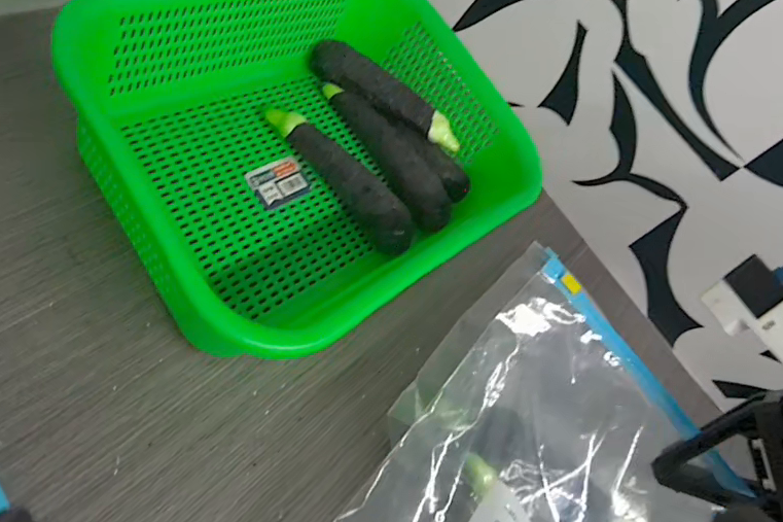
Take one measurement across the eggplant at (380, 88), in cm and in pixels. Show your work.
True size ≈ 14.4 cm
Endpoints: (312, 49), (451, 129)
Apparent size = √((451 − 312)² + (129 − 49)²) = 160 px
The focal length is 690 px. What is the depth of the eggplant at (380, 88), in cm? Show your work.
Distance from the camera = focal length × true size / apparent size = 690 × 14.4 / 160 = 62.1 cm
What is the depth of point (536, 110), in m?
0.821
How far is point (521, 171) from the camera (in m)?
0.610
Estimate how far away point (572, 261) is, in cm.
73.2
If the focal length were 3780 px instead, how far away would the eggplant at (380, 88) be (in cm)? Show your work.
Distance from the camera = focal length × true size / apparent size = 3780 × 14.4 / 160 = 340.2 cm
